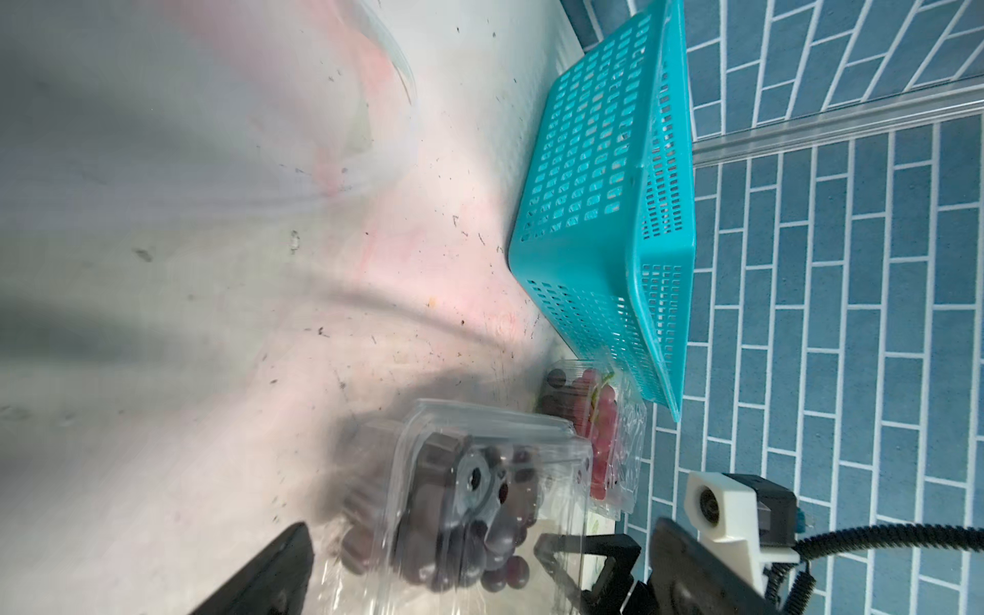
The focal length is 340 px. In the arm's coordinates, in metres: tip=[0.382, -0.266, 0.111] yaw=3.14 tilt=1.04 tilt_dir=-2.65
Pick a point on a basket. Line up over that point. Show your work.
Basket: pixel (602, 233)
Spot straight below the gripper: (301, 449)
Gap right in the image ~ 0.138 m
Gap up in the image ~ 0.096 m
Image right, in the arm's axes = (cos(yaw), sin(yaw)) = (cos(3.14), sin(3.14)) = (-1.000, 0.002)
Image up, in the arm's axes = (-sin(yaw), cos(yaw)) = (-0.002, -1.000)
Move = gap right * image right + gap up * image up = 0.138 * (-1.000, 0.002) + 0.096 * (-0.002, -1.000) = (-0.138, -0.096) m
New position = tip + move = (0.382, -0.266) + (-0.138, -0.096) = (0.244, -0.362) m
Distance to move = sqrt((-0.138)**2 + (-0.096)**2) = 0.168 m
Lined up to begin with (within 0.02 m)? 0.168 >= 0.02, so no
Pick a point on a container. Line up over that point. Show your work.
Container: pixel (463, 479)
Spot straight below the gripper: (301, 449)
Gap right in the image ~ 0.043 m
Gap up in the image ~ -0.016 m
Image right, in the arm's axes = (cos(yaw), sin(yaw)) = (cos(3.14), sin(3.14)) = (-1.000, 0.002)
Image up, in the arm's axes = (-sin(yaw), cos(yaw)) = (-0.002, -1.000)
Move = gap right * image right + gap up * image up = 0.043 * (-1.000, 0.002) + (-0.016) * (-0.002, -1.000) = (-0.043, 0.016) m
New position = tip + move = (0.382, -0.266) + (-0.043, 0.016) = (0.339, -0.250) m
Distance to move = sqrt((-0.043)**2 + 0.016**2) = 0.046 m
Lined up to begin with (within 0.02 m)? 0.046 >= 0.02, so no
